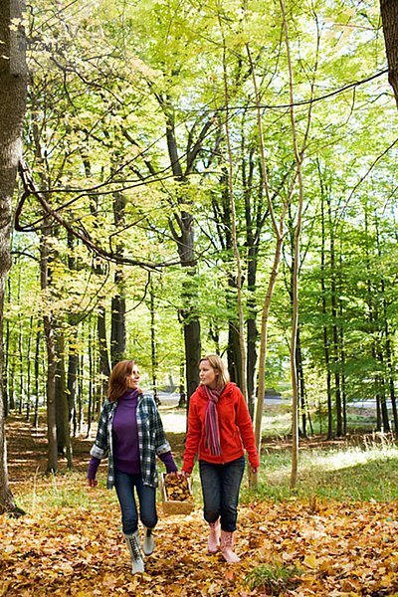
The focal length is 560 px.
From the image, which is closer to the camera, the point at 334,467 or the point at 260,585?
the point at 260,585

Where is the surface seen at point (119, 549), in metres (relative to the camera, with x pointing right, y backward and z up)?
(-0.77, -5.40, -2.44)

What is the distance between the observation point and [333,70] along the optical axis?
9.05m

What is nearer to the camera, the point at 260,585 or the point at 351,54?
the point at 260,585

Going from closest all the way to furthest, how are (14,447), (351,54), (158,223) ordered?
(351,54), (158,223), (14,447)

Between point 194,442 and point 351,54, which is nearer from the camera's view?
point 194,442

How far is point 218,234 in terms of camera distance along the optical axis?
65.9ft

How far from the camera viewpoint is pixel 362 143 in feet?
47.5

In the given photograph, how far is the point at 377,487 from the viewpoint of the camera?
9.62 metres

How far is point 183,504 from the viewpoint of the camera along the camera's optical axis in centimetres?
464

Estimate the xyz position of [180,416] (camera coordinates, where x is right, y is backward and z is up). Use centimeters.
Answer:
(-113, -3422, -725)

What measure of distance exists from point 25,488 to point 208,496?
8.97 metres

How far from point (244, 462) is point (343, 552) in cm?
105

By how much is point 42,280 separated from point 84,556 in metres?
8.60

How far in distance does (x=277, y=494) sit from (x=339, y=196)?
1530 centimetres

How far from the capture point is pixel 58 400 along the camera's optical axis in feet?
71.4

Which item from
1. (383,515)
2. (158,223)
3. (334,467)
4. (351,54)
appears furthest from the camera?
(158,223)

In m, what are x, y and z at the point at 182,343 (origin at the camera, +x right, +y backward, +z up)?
(-0.82, -27.64, -2.25)

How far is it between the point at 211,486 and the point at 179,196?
26.9 ft

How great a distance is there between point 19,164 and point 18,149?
16 cm

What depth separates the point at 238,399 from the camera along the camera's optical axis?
4.82 meters

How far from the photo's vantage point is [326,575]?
3.98 m

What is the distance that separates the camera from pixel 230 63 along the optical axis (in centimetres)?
915
